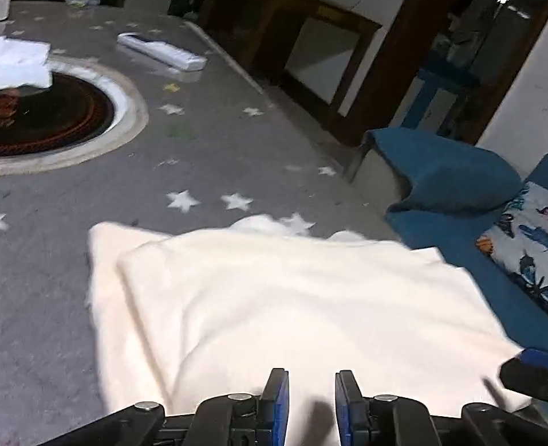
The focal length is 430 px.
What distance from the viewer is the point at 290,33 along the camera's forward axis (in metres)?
2.978

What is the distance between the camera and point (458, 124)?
3.245 metres

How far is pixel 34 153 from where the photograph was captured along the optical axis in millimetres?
306

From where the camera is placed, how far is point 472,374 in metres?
0.230

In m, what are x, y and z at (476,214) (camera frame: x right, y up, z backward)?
(0.704, 0.045, -1.370)

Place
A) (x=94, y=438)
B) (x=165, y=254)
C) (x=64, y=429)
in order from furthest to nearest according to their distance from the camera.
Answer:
1. (x=165, y=254)
2. (x=64, y=429)
3. (x=94, y=438)

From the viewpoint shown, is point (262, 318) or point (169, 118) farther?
point (169, 118)

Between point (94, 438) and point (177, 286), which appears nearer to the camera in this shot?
point (94, 438)

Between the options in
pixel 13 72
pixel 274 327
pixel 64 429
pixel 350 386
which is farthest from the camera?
pixel 13 72

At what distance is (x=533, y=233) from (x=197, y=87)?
1.192 metres

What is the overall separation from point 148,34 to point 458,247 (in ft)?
3.216

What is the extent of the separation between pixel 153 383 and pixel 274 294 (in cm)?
8.4

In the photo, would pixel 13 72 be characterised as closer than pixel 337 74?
Yes

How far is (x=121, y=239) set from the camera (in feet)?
0.759

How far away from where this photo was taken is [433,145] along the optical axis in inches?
49.06

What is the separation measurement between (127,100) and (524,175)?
1648 millimetres

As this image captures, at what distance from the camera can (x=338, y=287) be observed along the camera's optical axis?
260 mm

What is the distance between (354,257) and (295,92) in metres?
2.866

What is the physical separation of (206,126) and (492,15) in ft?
12.535

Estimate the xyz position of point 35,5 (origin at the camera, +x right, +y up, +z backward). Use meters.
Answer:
(-0.510, 0.475, -0.715)

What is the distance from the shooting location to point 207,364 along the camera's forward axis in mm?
171

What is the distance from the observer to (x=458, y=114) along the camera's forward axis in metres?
3.197

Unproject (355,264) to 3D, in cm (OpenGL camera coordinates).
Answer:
(5.4, -2.8, -28.1)
